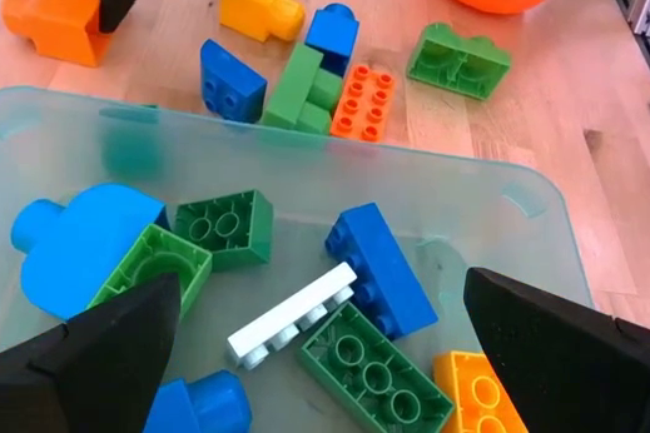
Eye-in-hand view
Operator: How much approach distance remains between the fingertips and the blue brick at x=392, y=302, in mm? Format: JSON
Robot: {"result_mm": 62}
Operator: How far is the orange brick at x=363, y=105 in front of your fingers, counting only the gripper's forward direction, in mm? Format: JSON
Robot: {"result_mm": 168}
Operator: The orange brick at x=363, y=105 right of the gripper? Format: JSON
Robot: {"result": true}
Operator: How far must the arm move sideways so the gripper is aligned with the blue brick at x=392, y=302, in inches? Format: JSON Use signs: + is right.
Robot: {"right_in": 1.5}
